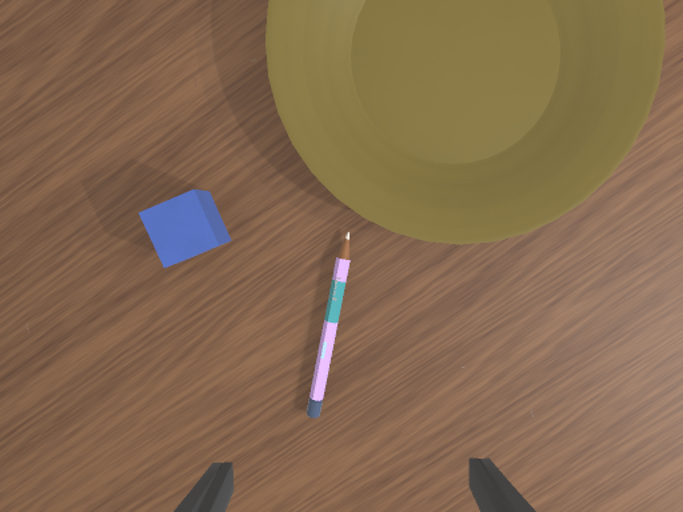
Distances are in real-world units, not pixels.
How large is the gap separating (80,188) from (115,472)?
162 millimetres

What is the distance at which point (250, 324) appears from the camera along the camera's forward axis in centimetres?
26.4

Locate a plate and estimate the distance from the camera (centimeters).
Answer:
(463, 104), 25.0 centimeters

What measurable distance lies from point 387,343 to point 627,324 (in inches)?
5.40

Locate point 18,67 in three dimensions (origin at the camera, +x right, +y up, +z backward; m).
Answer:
(-0.170, 0.099, -0.247)

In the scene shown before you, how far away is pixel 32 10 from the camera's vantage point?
9.63 inches

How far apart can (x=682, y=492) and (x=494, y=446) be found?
11.7 centimetres

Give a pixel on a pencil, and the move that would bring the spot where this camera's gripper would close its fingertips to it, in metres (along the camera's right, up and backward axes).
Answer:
(328, 330), offset (-0.009, 0.016, -0.136)

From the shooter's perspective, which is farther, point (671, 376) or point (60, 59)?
point (671, 376)

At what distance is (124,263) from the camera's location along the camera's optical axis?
0.259m

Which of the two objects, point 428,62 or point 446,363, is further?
point 446,363

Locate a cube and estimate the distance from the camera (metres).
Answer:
(184, 227), 0.228 metres

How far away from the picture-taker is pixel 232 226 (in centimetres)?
25.8

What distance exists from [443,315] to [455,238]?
0.051 meters

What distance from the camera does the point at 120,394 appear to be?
0.874ft

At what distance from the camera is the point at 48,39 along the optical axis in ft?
0.808

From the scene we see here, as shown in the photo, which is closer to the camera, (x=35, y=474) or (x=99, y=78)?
(x=99, y=78)

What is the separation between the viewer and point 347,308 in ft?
0.866

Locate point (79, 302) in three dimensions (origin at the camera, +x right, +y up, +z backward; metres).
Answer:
(-0.145, -0.025, -0.261)

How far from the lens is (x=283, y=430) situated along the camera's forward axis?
0.887 ft
